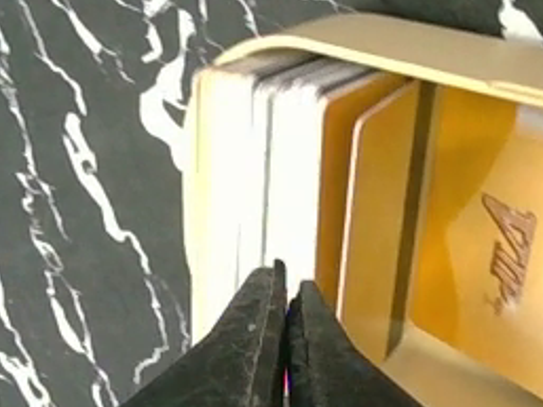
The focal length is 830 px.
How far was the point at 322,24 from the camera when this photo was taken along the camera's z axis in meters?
0.21

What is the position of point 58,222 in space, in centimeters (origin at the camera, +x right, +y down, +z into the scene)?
(-8.8, 0.8, 34.5)

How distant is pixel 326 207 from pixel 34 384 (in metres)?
0.27

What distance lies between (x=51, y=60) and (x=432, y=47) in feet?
0.57

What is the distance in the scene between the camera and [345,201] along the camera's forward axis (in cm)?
18.3

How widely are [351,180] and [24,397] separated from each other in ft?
0.95

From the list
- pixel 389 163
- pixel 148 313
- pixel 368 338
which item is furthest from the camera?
pixel 148 313

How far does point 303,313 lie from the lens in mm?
118

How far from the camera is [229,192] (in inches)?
7.53

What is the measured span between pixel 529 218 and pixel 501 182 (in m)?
0.01

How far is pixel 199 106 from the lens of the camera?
194 millimetres

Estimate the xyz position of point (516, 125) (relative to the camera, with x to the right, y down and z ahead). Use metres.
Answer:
(0.060, -0.019, 0.202)

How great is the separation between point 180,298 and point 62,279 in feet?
0.22

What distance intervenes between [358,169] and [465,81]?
0.03m

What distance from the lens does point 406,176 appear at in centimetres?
20.3

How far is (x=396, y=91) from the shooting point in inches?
7.36

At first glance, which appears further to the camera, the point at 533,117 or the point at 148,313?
the point at 148,313

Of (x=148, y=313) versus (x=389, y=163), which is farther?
(x=148, y=313)

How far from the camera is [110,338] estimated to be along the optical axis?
1.162ft

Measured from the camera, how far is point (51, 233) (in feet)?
1.15

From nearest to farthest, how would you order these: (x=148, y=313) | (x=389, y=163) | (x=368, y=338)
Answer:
(x=389, y=163) < (x=368, y=338) < (x=148, y=313)

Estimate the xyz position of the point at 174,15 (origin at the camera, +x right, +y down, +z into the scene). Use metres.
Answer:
(-0.031, -0.061, 0.268)
